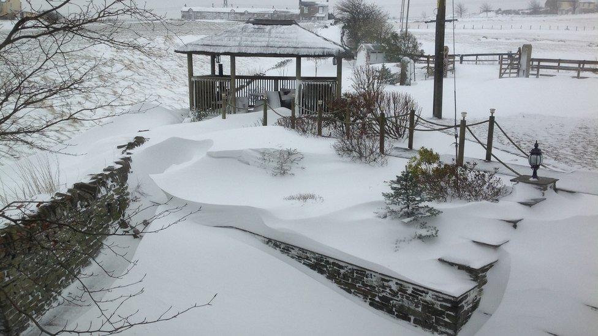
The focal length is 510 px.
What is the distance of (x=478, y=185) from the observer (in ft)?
26.7

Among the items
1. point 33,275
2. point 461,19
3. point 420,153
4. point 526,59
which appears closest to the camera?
point 33,275

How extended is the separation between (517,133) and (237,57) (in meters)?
30.5

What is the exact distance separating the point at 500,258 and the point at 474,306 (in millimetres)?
749

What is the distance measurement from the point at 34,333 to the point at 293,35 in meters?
12.0

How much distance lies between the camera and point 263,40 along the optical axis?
15711mm

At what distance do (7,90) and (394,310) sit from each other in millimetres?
5346

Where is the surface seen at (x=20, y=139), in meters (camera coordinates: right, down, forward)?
(-2.48, -0.25, 4.53)

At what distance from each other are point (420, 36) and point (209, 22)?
2070 centimetres

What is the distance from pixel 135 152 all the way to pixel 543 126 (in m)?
10.9

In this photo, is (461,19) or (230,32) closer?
(230,32)

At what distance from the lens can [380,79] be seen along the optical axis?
54.8 ft

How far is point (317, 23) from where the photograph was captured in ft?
177

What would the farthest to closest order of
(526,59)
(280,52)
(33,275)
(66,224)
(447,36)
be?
(447,36) → (526,59) → (280,52) → (33,275) → (66,224)

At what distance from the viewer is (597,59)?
22.5 meters

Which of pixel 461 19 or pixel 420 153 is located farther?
pixel 461 19

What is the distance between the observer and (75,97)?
66.2ft

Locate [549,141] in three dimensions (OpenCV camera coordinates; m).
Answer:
(6.11, -0.66, 12.37)

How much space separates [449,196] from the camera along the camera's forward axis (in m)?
8.20

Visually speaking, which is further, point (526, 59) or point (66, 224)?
point (526, 59)

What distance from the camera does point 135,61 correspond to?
2881 centimetres

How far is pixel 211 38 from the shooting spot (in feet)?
52.8

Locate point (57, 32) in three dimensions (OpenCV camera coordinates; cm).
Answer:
(-217, -122, 456)
